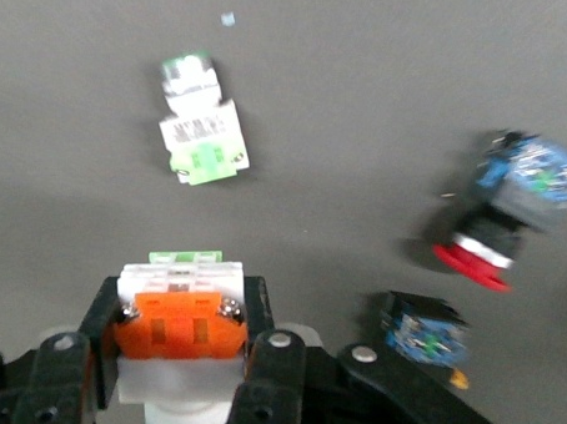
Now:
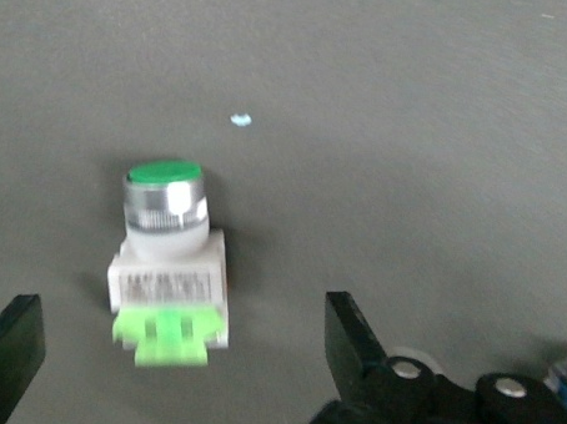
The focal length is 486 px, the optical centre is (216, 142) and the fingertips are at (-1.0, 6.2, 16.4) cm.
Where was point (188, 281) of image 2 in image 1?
[213, 121]
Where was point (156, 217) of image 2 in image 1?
[184, 83]
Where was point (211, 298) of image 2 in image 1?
[231, 130]
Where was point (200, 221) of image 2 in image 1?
[213, 85]
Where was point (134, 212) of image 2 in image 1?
[169, 85]
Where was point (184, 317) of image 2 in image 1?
[215, 146]
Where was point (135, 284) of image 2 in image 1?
[180, 129]
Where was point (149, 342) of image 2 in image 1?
[196, 167]
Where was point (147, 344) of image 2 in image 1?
[195, 169]
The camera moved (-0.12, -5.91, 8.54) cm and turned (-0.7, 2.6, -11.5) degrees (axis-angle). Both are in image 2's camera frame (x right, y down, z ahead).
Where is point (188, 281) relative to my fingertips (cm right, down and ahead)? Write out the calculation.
In image 1: (213, 121)
Lens distortion: small
Corrected for the turn = (213, 121) rotated by (0.7, -2.6, 11.5) degrees = (196, 113)
Shift in y = 113 - 281 = -168 px
Pixels from centre = 113 - 142 = -29 px
Depth = (focal length * move down - pixels from centre * move ahead) / shift = (486 * (-5.91) - (-29) * 8.54) / (-168) = (-2872.26 - (-247.66)) / (-168) = -2624.6 / (-168) = 15.6 cm
Right of the camera = (x - centre x) * depth / focal length = (188 - 216) * 15.6 / 486 = -0.9 cm
Down from the camera = (y - centre y) * depth / focal length = (281 - 142) * 15.6 / 486 = 4.5 cm
Offset = (right, down, depth) - fingertips = (-0.9, 4.5, 15.6) - (-1.0, 6.2, 16.4) = (0.1, -1.7, -0.8) cm
Between the fingers? maybe
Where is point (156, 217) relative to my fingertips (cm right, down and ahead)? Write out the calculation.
In image 1: (184, 83)
Lens distortion: small
Corrected for the turn = (184, 83) rotated by (0.7, -2.6, 11.5) degrees = (175, 69)
Shift in y = 69 - 217 = -148 px
Pixels from centre = 69 - 142 = -73 px
Depth = (focal length * move down - pixels from centre * move ahead) / shift = (486 * (-5.91) - (-73) * 8.54) / (-148) = (-2872.26 - (-623.42)) / (-148) = -2248.84 / (-148) = 15.2 cm
Right of the camera = (x - centre x) * depth / focal length = (156 - 216) * 15.2 / 486 = -1.9 cm
Down from the camera = (y - centre y) * depth / focal length = (217 - 142) * 15.2 / 486 = 2.3 cm
Offset = (right, down, depth) - fingertips = (-1.9, 2.3, 15.2) - (-1.0, 6.2, 16.4) = (-0.9, -3.9, -1.2) cm
Between the fingers? no
